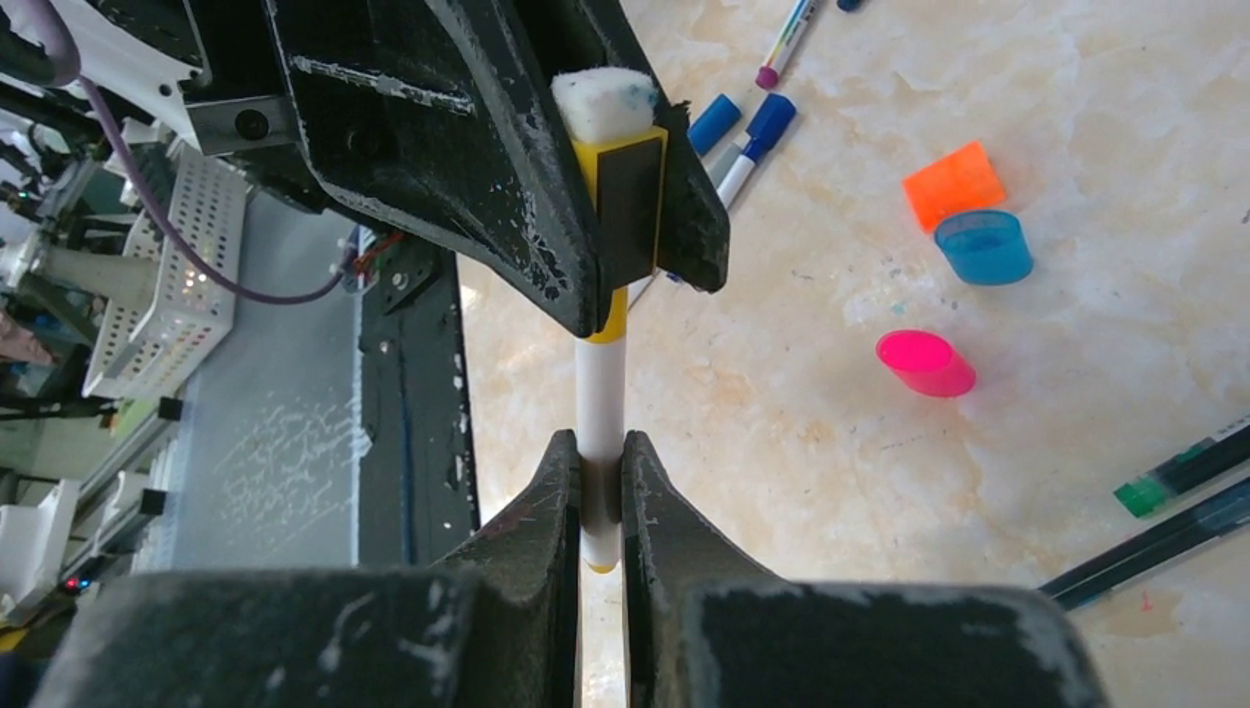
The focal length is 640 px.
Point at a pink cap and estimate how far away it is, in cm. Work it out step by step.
Location: (917, 354)
Edges: (893, 332), (960, 395)
Size in pixels = √((960 − 893)² + (395 − 332)²) = 92 px
Real size ≈ 3.4 cm
Distance from the camera = focal length × real size ÷ size in pixels = 640 × 3.4 ÷ 92 = 23.7 cm
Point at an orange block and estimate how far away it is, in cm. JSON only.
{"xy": [957, 185], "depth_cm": 24.1}
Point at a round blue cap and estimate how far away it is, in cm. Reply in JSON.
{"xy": [718, 118], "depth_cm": 33.5}
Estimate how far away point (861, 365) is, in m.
0.259
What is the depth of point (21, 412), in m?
3.136
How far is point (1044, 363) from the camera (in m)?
0.217
